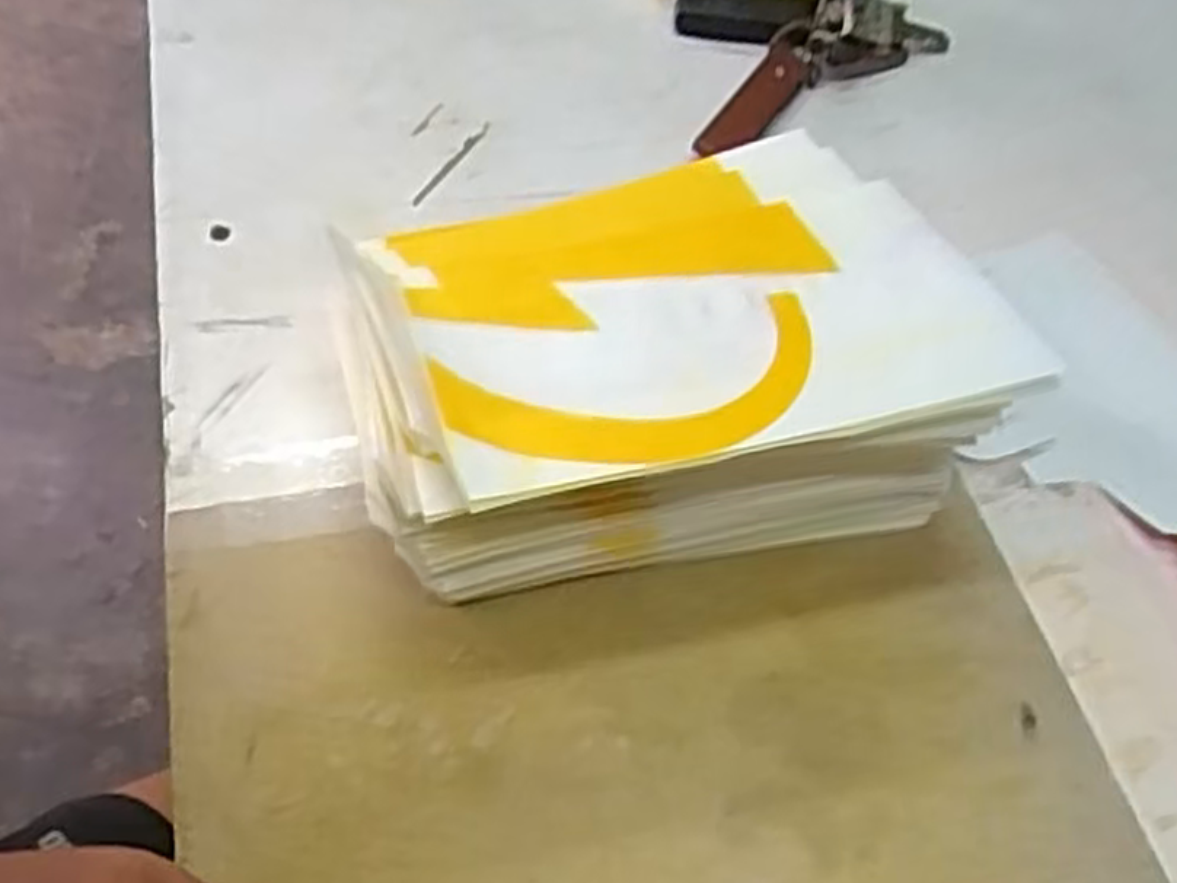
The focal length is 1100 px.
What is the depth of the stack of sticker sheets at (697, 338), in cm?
37.7
